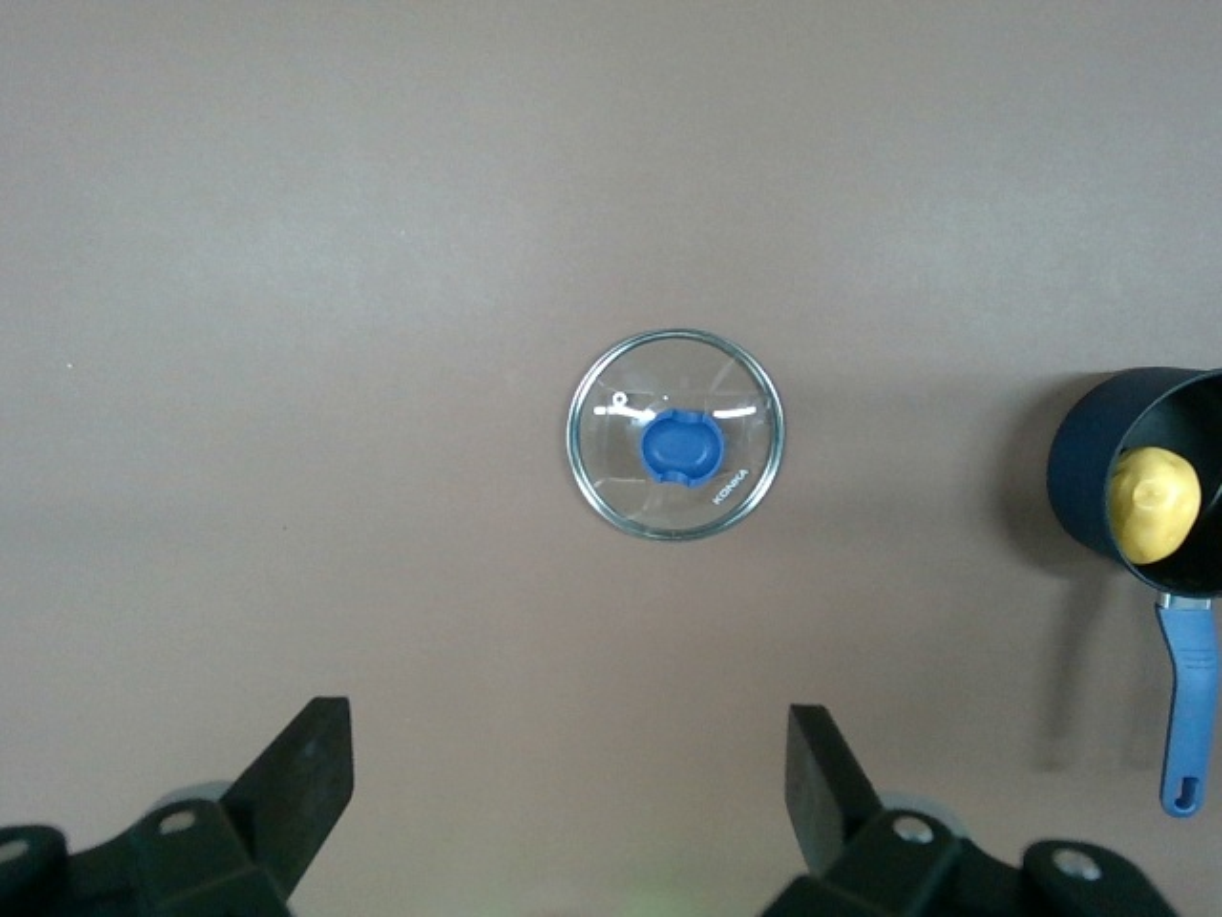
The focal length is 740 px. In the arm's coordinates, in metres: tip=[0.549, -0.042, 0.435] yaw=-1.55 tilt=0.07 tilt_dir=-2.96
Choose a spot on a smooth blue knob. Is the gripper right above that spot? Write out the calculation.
Smooth blue knob: at (680, 440)
Where the gripper would land: (598, 457)
Error right in the image ≈ 0.061 m
Error up in the image ≈ 0.021 m
Image right, in the arm's axes = (cos(yaw), sin(yaw)) = (cos(-1.55), sin(-1.55)) = (0.021, -1.000)
Image up, in the arm's axes = (-sin(yaw), cos(yaw)) = (1.000, 0.021)
Move = error right × image right + error up × image up = 0.061 × (0.021, -1.000) + 0.021 × (1.000, 0.021) = (0.022, -0.061) m
Target = tip + move = (0.549, -0.042) + (0.022, -0.061) = (0.571, -0.103) m
Length of the move = √(0.022² + (-0.061)²) = 0.065 m
Lined up (within 0.02 m)? 0.065 ≥ 0.02, so no
